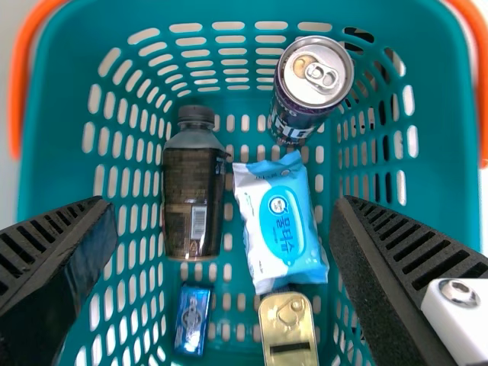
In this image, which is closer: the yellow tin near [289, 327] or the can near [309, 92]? the can
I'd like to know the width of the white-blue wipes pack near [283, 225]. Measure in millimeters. 73 millimeters
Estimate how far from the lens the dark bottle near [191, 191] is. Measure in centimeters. 30.1 centimeters
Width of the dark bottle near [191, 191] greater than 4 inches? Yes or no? no
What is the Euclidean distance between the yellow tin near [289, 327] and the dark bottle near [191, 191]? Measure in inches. 6.9 inches
